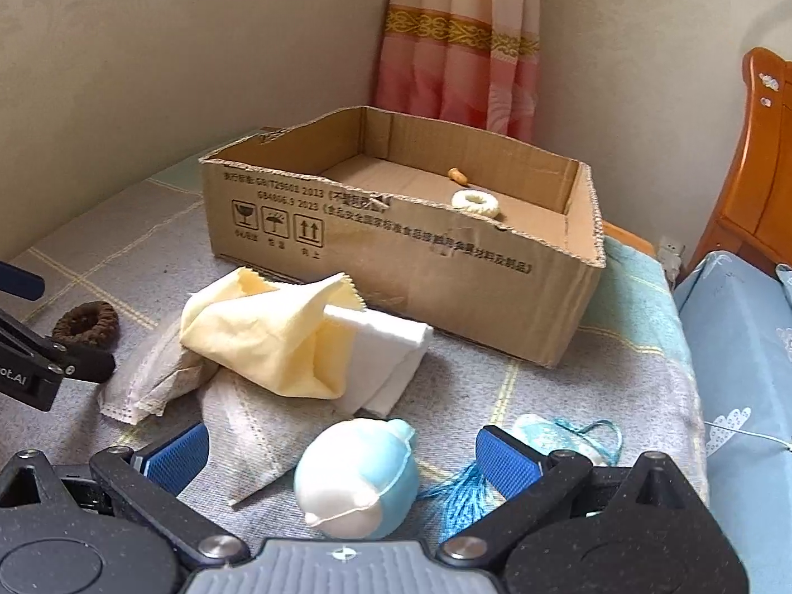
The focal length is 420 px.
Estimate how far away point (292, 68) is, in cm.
56.1
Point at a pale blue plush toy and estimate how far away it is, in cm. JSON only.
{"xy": [356, 484], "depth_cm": 13.0}
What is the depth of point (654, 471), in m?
0.072
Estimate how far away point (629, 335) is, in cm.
25.8
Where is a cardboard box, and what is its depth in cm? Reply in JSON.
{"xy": [353, 190], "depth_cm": 21.4}
